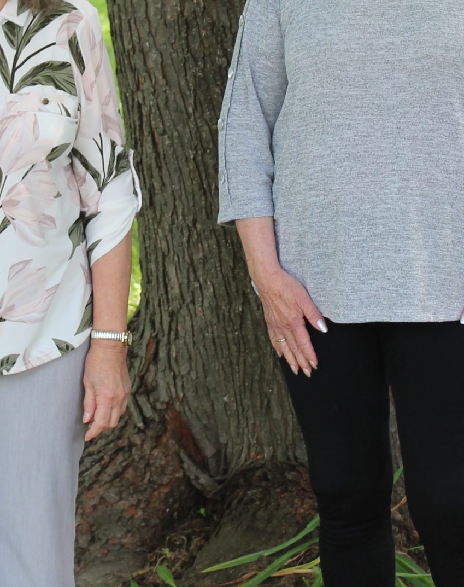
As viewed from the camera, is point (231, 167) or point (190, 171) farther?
point (190, 171)

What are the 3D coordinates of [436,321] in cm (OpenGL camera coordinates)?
(37, -5, -251)

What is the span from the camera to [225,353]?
366cm

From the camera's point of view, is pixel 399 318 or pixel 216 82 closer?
pixel 399 318

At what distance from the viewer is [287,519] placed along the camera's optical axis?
142 inches

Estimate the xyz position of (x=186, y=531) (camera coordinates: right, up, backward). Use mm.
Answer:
(-124, -641, -3766)

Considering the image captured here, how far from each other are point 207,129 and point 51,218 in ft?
2.88

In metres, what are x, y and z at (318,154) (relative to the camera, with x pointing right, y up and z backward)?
(0.16, 0.26, -2.54)

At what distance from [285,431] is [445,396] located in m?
1.21

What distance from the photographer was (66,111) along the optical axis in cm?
264

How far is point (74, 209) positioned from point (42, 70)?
0.28 metres

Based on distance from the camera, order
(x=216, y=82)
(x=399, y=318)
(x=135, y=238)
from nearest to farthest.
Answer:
(x=399, y=318) < (x=216, y=82) < (x=135, y=238)

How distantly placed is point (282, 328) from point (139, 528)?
132 cm

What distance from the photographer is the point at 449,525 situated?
259cm

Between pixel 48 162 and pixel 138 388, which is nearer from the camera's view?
pixel 48 162

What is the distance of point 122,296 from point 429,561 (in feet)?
2.59

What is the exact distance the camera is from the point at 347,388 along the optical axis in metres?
2.62

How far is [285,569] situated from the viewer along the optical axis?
3.53 meters

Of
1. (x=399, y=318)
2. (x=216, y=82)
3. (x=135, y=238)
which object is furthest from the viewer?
(x=135, y=238)

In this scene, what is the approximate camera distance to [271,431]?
12.2 feet

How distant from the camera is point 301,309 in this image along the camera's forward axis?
8.47ft

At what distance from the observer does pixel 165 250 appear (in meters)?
3.64

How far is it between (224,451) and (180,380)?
23 cm
